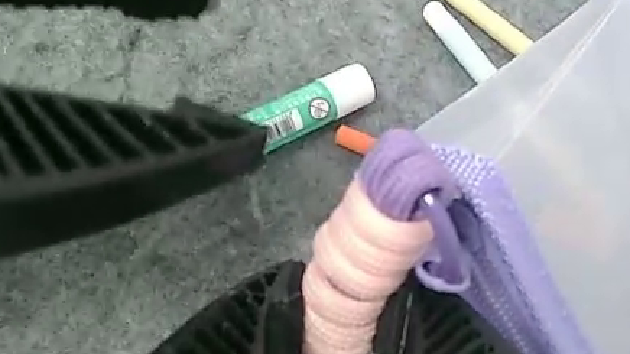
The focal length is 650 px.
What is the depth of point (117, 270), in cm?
26.3
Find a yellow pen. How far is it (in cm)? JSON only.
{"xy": [502, 31], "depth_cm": 34.0}
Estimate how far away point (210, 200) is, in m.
0.281
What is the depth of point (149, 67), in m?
0.294
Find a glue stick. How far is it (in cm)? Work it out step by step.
Position in the image: (334, 96)
Edge pixels: (302, 87), (320, 126)
Size in pixels = √((320 - 302)² + (126 - 87)²) = 43 px
Physical size ≈ 1.9 cm
Depth = focal length × physical size / size in pixels = 650 × 1.9 / 43 = 28.7 cm
